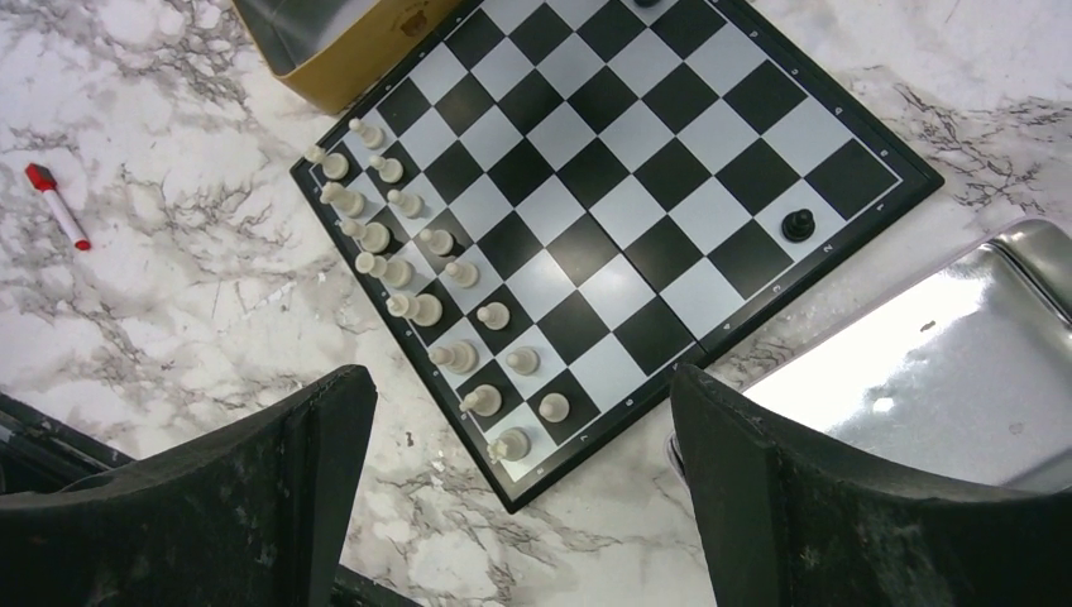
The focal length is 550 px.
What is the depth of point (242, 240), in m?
0.415
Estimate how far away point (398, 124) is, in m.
0.364
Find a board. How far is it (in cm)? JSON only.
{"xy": [616, 133], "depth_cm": 31.7}
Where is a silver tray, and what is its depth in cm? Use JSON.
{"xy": [932, 385], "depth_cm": 26.6}
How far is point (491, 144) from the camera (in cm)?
34.1
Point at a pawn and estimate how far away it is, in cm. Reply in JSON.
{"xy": [392, 271], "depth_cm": 33.8}
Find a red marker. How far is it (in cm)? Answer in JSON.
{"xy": [38, 173], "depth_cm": 47.9}
